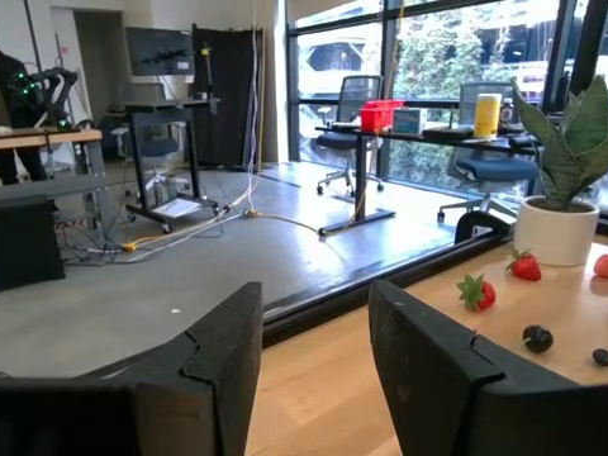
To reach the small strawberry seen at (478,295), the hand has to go right.
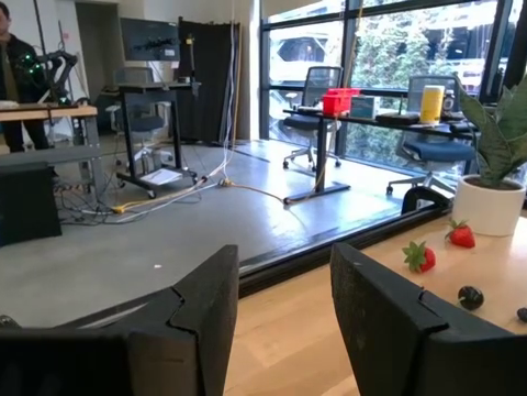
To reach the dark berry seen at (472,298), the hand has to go right.
